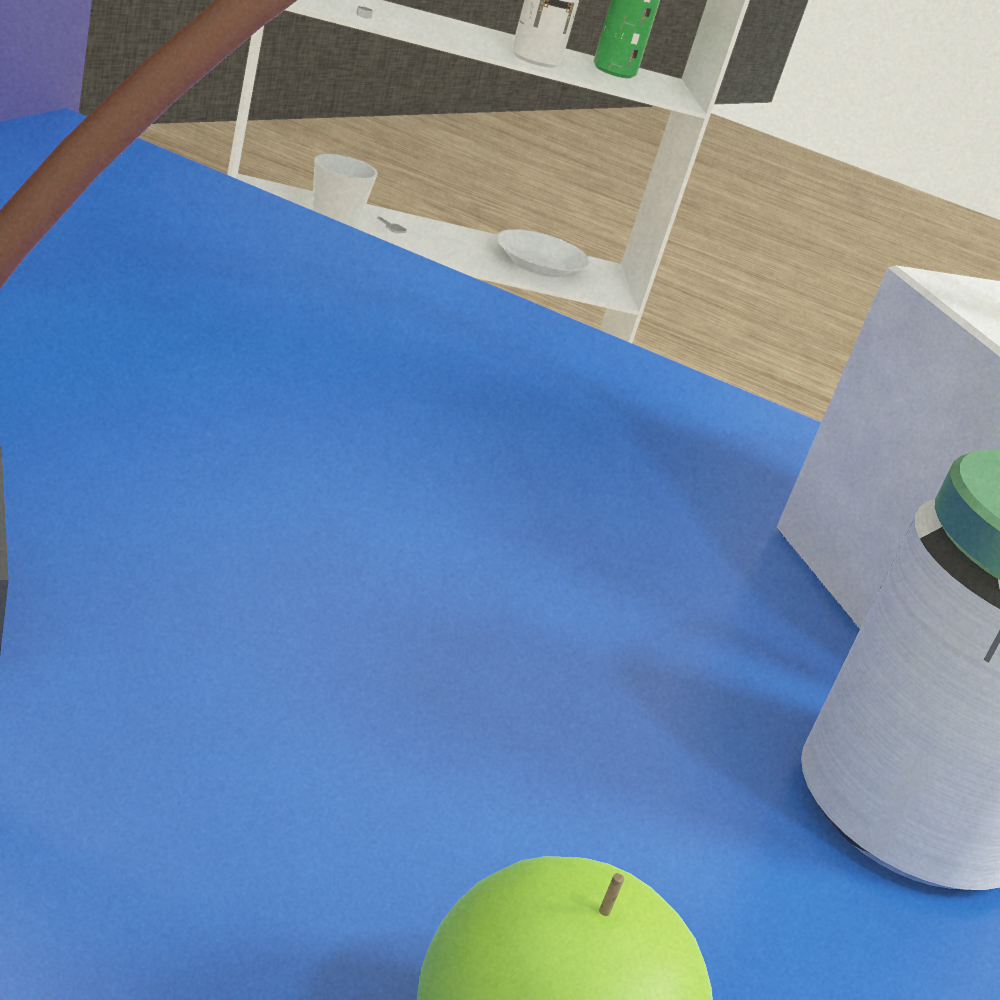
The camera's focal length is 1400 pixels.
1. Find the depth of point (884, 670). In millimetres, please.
411
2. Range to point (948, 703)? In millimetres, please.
395
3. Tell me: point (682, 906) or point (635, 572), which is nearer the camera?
point (682, 906)
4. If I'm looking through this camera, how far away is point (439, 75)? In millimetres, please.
3806
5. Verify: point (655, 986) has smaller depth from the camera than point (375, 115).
Yes
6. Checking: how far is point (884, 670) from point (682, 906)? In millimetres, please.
91
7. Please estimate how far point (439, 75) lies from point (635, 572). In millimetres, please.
3480
